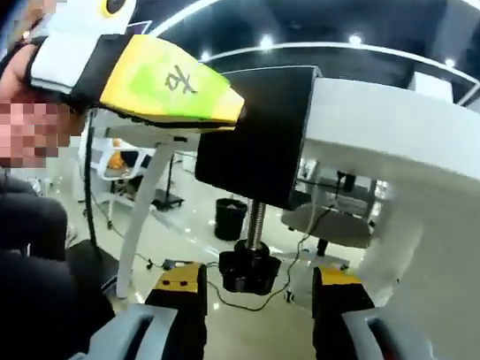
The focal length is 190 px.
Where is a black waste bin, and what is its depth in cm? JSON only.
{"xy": [230, 219], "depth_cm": 137.5}
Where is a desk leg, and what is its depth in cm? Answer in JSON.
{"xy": [140, 220], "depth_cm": 54.9}
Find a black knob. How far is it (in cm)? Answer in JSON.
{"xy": [251, 271], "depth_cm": 9.7}
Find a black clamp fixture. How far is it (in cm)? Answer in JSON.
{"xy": [259, 135], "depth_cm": 6.8}
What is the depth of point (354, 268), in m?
1.186
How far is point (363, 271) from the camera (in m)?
0.844
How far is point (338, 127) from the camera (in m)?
0.058
